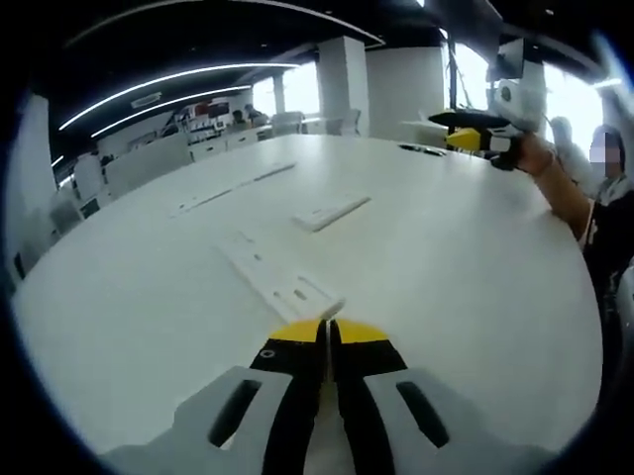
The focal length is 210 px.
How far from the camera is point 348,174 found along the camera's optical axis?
37.7 centimetres

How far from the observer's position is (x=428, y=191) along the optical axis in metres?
0.293

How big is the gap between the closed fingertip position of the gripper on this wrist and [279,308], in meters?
0.034

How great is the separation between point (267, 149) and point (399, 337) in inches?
29.74

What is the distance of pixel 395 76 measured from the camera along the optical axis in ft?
11.162

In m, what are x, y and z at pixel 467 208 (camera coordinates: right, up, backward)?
(0.195, 0.037, -0.242)

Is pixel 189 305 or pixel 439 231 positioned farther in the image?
pixel 439 231

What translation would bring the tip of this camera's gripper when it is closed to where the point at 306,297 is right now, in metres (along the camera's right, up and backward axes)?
(-0.011, 0.005, -0.024)

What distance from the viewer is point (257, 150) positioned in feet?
2.398

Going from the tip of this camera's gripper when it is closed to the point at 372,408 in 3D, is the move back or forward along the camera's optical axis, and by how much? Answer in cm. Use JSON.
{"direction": "back", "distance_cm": 7.6}

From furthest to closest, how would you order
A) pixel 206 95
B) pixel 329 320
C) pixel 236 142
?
pixel 206 95 → pixel 236 142 → pixel 329 320

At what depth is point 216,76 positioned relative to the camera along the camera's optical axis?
136.50 inches

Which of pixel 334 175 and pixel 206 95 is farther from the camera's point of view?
pixel 206 95

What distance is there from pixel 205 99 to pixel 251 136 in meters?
3.644

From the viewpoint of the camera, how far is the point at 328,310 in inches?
5.39

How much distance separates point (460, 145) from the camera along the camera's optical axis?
0.695 ft

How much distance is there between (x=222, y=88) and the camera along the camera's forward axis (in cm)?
402.6

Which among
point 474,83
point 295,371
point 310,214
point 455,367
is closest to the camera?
point 295,371

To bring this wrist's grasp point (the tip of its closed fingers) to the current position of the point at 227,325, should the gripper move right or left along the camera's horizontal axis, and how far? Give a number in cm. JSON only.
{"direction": "left", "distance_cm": 6.7}

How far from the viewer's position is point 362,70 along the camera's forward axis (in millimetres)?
3087

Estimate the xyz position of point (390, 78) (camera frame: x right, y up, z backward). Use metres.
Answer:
(1.415, 3.400, -3.485)

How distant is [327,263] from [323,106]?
167.70 inches

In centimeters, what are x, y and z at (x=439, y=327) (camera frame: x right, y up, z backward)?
(7.4, -6.0, -11.3)

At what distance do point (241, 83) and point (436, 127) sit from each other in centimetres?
519.7

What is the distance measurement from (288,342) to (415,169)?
0.409m

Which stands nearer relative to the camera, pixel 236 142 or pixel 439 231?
pixel 439 231

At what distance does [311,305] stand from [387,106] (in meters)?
4.904
